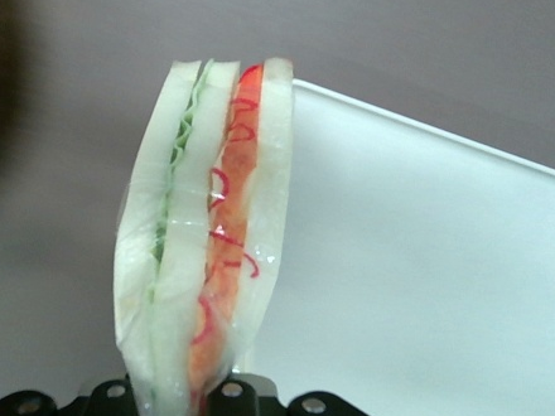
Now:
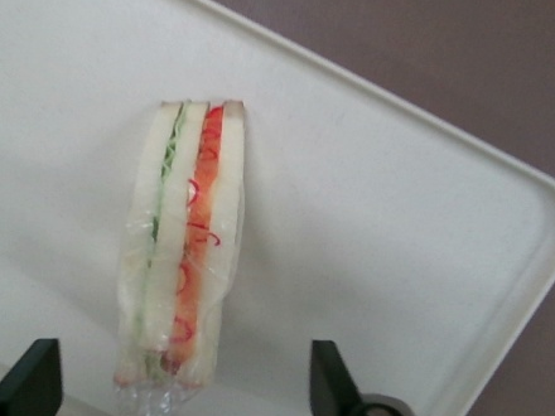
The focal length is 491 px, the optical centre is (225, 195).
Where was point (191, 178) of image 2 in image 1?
moved
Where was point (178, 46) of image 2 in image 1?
[439, 176]
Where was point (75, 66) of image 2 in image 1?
[348, 203]
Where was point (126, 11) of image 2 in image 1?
[393, 153]
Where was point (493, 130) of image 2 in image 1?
out of view
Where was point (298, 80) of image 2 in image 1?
[547, 191]
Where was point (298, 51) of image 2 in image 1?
[550, 169]
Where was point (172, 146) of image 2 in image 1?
moved
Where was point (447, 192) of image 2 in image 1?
out of view
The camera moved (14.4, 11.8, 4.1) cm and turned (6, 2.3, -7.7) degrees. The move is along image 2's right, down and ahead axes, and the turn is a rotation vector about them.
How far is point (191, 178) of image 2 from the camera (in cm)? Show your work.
Match in image 1: it moved, so can't triangulate
Estimated depth ~ 22.5 cm
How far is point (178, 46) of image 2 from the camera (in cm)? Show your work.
Match in image 1: (439, 176)
Lens distortion: small
Corrected for the turn = (439, 176) rotated by (-6, -2.3, 7.7) degrees = (414, 254)
Parallax in x = 414 - 178 = 236 px
Pixels from centre = 414 - 225 = 189 px
Depth = (focal length * move right - pixels from centre * move ahead) / parallax = (491 * 14.4 - 189 * 4.1) / 236 = (7070.4 - 774.9) / 236 = 6295.5 / 236 = 26.7 cm
